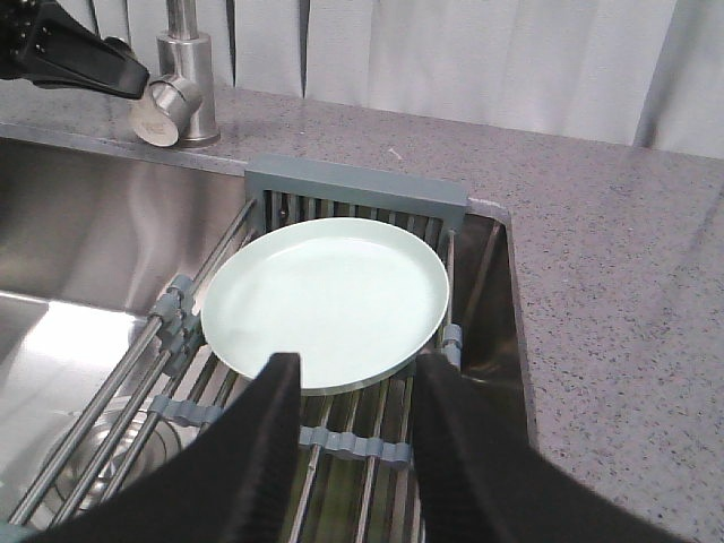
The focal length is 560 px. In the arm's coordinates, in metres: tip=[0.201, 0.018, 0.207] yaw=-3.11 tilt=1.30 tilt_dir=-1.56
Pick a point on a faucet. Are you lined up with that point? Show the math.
Faucet: pixel (46, 50)
Going straight down, the gripper lands: below the image
Offset right in the image ≈ -0.203 m
Offset up in the image ≈ 0.300 m
Image right, in the arm's axes = (cos(yaw), sin(yaw)) = (cos(-3.11), sin(-3.11)) = (-1.000, -0.032)
Image up, in the arm's axes = (-sin(yaw), cos(yaw)) = (0.032, -1.000)
Move = offset right × image right + offset up × image up = -0.203 × (-1.000, -0.032) + 0.300 × (0.032, -1.000) = (0.213, -0.294) m
New position = tip + move = (0.201, 0.018) + (0.213, -0.294) = (0.414, -0.276) m
Distance to move = √(0.213² + (-0.294)²) = 0.363 m
Lined up (within 0.02 m)? 0.363 ≥ 0.02, so no
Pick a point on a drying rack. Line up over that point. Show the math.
Drying rack: pixel (328, 195)
Going straight down, the gripper lands: below the image
Offset right in the image ≈ -0.011 m
Offset up in the image ≈ 0.342 m
Image right, in the arm's axes = (cos(yaw), sin(yaw)) = (cos(-3.11), sin(-3.11)) = (-1.000, -0.032)
Image up, in the arm's axes = (-sin(yaw), cos(yaw)) = (0.032, -1.000)
Move = offset right × image right + offset up × image up = -0.011 × (-1.000, -0.032) + 0.342 × (0.032, -1.000) = (0.022, -0.342) m
New position = tip + move = (0.201, 0.018) + (0.022, -0.342) = (0.223, -0.324) m
Distance to move = √(0.022² + (-0.342)²) = 0.343 m
Lined up before moving (within 0.02 m)? 0.343 ≥ 0.02, so no
